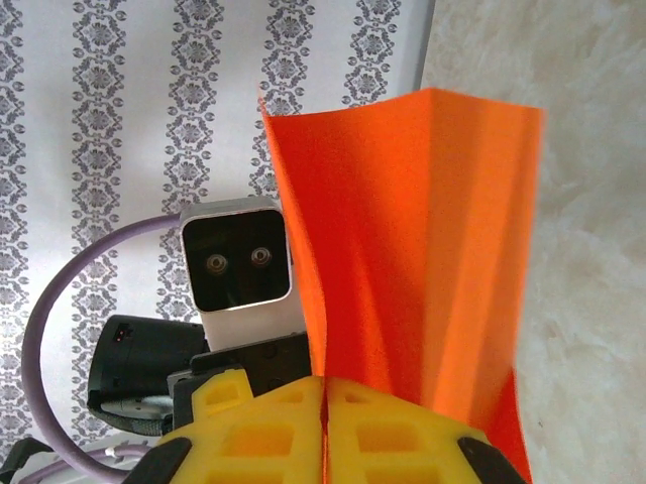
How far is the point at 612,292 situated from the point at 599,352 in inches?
1.53

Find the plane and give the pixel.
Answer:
[424, 232]

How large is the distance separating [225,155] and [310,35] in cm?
22.9

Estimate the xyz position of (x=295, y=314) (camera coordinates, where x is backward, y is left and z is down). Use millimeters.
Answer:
(-177, 12, 30)

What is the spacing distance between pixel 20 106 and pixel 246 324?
1.976ft

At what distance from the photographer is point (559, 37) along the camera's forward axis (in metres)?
0.312

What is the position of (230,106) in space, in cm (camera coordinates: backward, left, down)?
(-62.2, 14.6, -22.0)

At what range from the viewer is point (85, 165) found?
1.978ft

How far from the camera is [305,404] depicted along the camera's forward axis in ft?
0.246

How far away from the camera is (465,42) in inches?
18.32

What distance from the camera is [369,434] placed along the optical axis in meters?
0.070

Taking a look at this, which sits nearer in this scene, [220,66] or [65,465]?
[65,465]

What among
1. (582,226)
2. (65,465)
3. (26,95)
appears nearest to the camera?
(582,226)

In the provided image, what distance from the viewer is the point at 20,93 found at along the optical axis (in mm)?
557

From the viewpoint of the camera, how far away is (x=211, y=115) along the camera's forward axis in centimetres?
62.1

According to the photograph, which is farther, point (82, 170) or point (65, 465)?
point (82, 170)

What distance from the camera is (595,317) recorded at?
0.255 metres

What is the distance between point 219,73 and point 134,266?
32.4 cm
